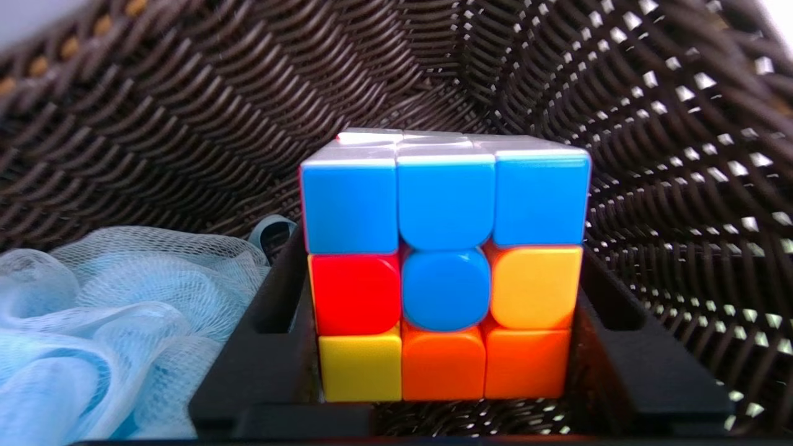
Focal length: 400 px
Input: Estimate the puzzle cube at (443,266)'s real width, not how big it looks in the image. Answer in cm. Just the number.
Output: 1.9
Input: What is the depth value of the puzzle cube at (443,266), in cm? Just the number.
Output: 8.7
